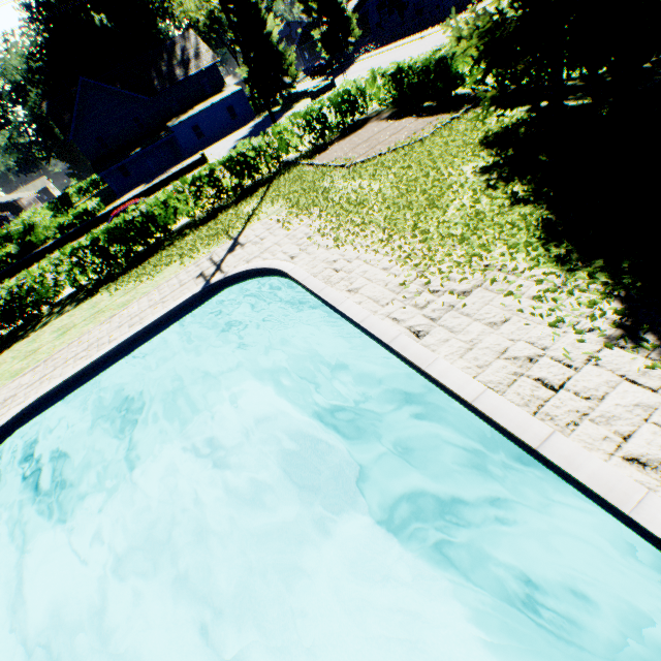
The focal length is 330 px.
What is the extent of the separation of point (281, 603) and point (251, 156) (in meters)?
17.3

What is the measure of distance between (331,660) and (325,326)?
6.58 metres

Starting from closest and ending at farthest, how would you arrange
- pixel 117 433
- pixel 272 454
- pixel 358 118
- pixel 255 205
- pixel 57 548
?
pixel 272 454
pixel 57 548
pixel 117 433
pixel 255 205
pixel 358 118

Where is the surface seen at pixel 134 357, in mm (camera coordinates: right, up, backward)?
(-5885, -823, -9938)

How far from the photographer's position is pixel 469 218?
706 cm

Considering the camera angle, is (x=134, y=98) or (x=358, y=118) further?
(x=134, y=98)

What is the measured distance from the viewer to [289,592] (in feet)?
19.1

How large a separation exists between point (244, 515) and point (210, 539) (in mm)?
869

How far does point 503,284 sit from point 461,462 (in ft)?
11.0

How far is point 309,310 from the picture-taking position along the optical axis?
963 cm

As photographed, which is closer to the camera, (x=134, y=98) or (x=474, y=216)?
(x=474, y=216)

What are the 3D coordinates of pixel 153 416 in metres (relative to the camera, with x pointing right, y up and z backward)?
(-5.91, -2.88, -11.03)

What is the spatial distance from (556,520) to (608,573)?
723mm

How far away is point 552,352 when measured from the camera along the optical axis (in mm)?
4242

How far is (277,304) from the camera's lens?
10.6m

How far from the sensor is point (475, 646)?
4.43 metres

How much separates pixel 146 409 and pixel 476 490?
9947mm

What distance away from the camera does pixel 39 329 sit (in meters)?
13.6

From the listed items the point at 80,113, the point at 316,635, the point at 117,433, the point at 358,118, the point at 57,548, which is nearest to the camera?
the point at 316,635

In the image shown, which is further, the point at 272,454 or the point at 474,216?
the point at 272,454

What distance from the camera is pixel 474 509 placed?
5586mm

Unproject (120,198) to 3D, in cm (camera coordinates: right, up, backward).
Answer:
(-2389, 1497, -3756)

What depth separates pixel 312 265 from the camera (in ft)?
27.6
